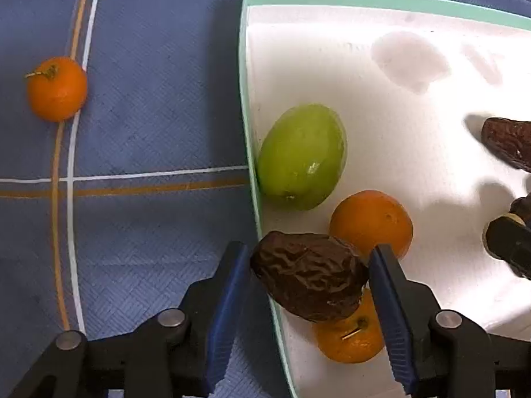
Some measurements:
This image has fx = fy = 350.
Prompt: Can you tell whether the smooth green fruit seen at (304, 151) is broader than 2 cm?
A. No
B. Yes
Response: B.

